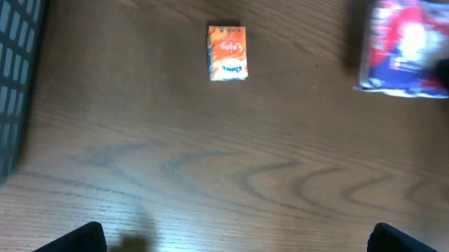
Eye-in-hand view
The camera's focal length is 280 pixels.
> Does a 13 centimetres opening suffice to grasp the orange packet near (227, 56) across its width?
Yep.
